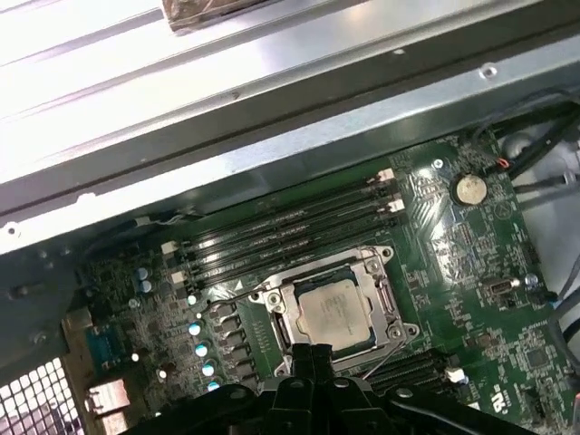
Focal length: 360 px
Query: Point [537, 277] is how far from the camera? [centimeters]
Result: 24.1 centimeters
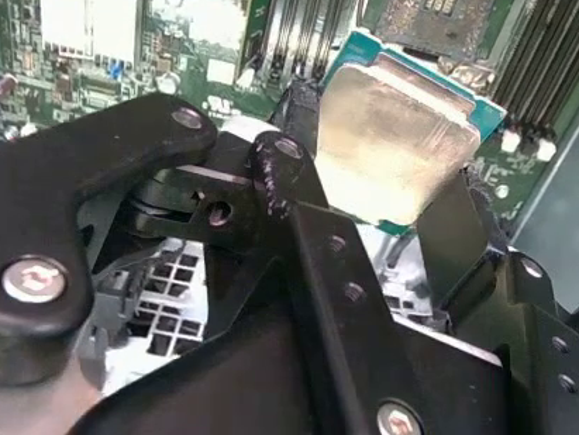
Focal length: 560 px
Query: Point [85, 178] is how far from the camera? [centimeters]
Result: 8.1 centimeters
